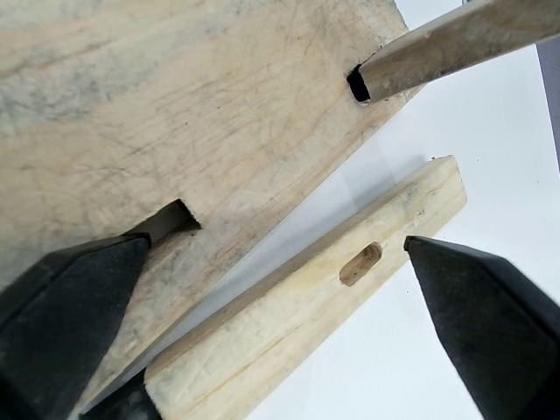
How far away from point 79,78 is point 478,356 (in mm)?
136

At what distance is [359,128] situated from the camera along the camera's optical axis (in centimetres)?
13.2

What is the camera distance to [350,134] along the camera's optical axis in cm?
12.9

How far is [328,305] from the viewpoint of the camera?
113 mm

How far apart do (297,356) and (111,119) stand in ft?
0.350

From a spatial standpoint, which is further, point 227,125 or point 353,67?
point 353,67

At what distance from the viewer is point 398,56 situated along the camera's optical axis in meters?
0.103

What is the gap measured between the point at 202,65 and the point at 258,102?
0.023 meters

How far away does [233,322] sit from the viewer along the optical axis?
94mm

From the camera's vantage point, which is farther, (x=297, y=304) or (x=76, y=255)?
(x=297, y=304)

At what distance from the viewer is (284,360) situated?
0.338ft

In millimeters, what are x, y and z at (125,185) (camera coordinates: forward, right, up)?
(86, -50, 13)

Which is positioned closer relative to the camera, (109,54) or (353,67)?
(109,54)

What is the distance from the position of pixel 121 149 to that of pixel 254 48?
0.209ft

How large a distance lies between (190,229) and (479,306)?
0.292ft

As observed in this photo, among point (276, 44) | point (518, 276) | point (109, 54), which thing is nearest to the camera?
point (518, 276)

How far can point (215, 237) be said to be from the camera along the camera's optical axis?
9.8cm

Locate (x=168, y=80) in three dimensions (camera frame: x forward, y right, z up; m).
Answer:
(0.091, -0.038, 0.050)

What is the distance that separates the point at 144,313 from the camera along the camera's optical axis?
0.087 meters

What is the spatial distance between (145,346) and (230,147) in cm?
7.5

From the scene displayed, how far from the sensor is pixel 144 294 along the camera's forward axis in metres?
0.087

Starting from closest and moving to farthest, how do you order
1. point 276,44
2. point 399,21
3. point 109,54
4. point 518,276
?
point 518,276, point 109,54, point 276,44, point 399,21

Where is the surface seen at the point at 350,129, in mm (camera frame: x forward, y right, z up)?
(129, 35, 47)
